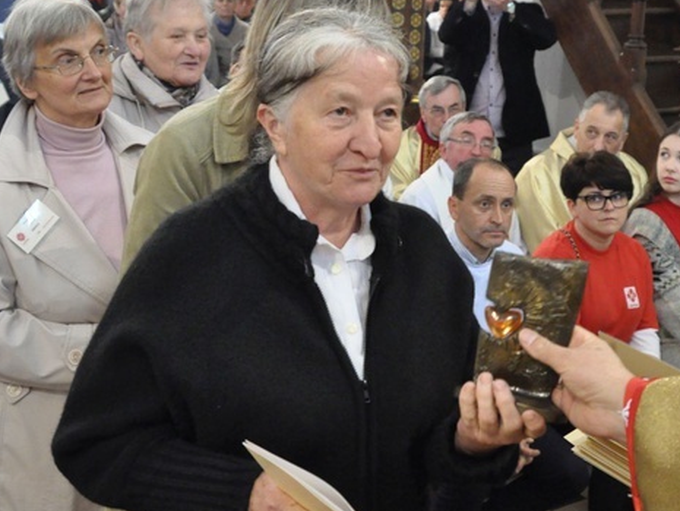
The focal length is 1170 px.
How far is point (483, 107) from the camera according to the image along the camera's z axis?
6.98 metres

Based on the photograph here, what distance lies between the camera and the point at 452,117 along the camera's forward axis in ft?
16.3

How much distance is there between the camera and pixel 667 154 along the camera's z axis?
4.43 m

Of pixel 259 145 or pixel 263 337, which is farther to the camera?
pixel 259 145

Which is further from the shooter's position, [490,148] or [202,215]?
[490,148]

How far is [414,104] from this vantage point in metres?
6.70

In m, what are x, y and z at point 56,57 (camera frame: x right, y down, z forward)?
(-0.75, -0.52, 3.14)

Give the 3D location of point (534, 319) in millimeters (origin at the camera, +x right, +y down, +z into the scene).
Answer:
(263, 87, 1573)

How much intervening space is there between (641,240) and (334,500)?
2.84 metres

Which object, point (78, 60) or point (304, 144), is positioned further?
point (78, 60)

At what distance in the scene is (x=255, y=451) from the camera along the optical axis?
161 cm

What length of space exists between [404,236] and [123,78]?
2.11 m

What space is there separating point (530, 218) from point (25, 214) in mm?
2469

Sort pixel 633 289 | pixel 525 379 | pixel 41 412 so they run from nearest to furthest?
pixel 525 379 < pixel 41 412 < pixel 633 289

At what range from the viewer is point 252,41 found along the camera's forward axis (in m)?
2.58

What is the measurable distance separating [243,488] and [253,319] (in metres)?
0.27

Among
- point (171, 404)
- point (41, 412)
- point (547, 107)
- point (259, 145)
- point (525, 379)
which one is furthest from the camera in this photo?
point (547, 107)

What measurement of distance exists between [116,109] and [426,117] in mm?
2012

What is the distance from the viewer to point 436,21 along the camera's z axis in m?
10.0

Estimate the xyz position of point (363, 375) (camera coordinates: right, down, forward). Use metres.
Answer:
(0.04, 0.20, 1.97)

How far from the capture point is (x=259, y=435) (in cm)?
192

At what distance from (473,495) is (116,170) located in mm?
1310

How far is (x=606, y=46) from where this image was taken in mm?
6705
